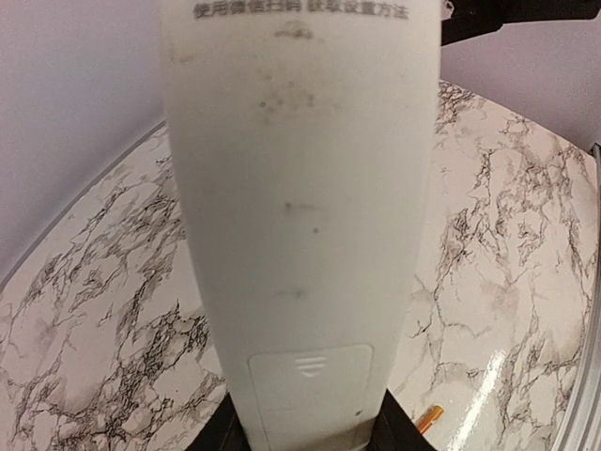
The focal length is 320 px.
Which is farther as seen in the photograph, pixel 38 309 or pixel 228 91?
pixel 38 309

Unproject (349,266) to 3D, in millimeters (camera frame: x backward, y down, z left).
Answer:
(-51, 6, -7)

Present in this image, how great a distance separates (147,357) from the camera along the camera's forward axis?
11.37 inches

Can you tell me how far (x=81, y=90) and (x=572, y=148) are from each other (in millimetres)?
843

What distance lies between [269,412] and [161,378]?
0.900 ft

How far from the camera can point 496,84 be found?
0.49m

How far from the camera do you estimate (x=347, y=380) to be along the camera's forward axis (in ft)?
0.20

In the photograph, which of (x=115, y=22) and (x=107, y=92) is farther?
(x=107, y=92)

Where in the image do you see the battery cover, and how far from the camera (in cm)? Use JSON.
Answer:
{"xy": [310, 385], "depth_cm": 6.2}

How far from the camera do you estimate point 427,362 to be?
0.27 m

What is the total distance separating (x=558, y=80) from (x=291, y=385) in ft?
2.16

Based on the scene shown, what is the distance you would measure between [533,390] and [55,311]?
1.878 ft

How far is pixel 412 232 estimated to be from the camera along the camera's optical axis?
0.05 meters

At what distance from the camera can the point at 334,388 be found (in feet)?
0.21

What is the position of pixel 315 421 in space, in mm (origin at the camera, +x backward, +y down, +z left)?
(-69, 46, -2)

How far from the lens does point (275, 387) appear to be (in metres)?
0.06

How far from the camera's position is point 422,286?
31.7 cm

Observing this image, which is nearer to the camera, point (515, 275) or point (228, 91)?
point (228, 91)
